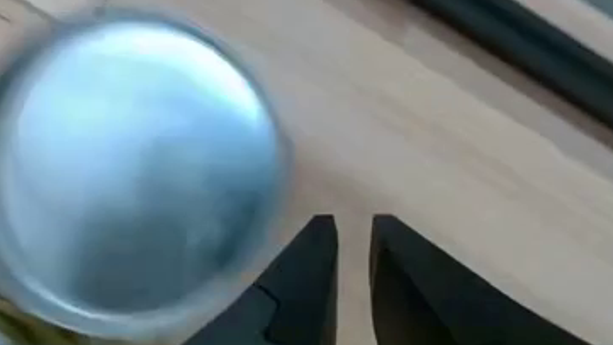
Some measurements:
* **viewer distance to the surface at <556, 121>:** 24.5 cm
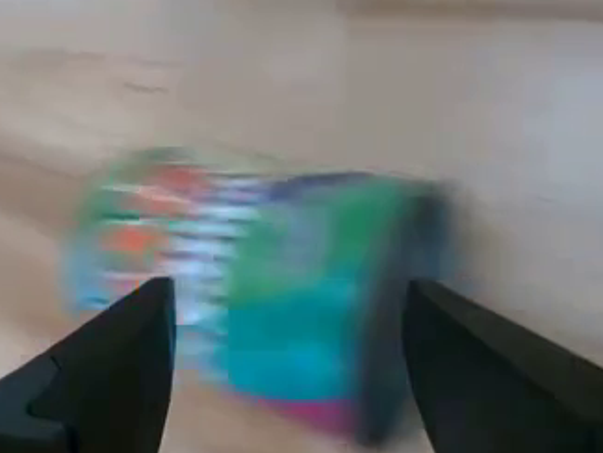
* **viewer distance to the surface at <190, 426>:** 21.8 cm
